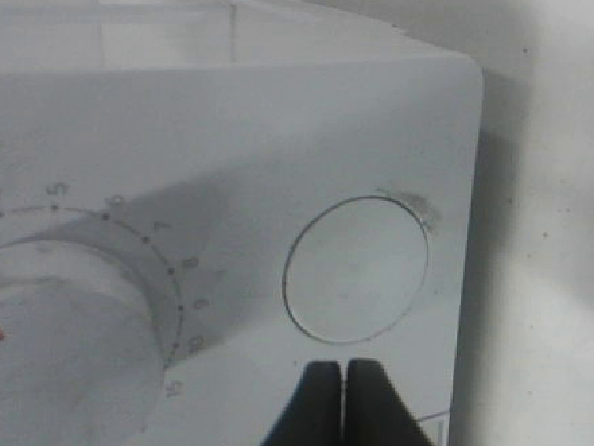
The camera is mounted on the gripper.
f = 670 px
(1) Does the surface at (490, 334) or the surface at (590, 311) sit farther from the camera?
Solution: The surface at (490, 334).
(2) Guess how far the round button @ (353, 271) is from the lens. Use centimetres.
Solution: 14.8 cm.
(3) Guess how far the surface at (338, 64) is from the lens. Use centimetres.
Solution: 13.2 cm.
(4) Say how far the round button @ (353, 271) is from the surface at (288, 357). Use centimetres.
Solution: 2.4 cm.
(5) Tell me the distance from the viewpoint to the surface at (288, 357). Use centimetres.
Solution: 14.9 cm.
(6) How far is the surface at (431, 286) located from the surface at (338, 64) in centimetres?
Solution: 5.8 cm.
